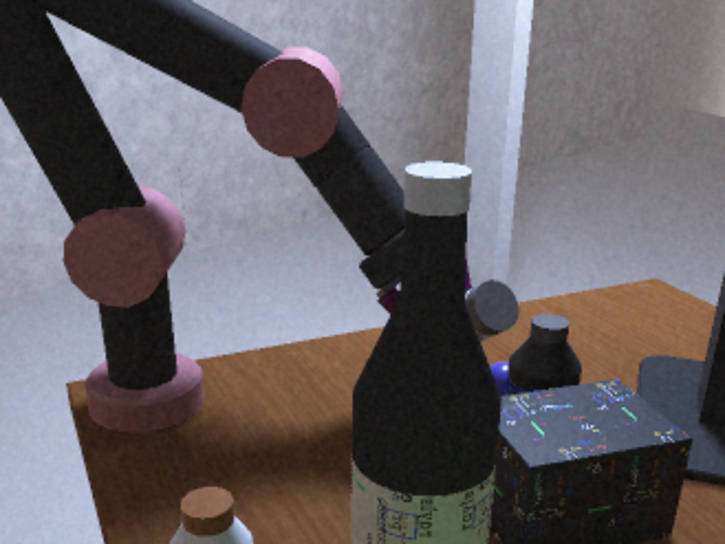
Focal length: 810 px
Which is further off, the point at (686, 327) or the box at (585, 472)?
the point at (686, 327)

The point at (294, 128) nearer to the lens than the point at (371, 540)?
no

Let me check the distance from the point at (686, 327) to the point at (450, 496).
65.1 cm

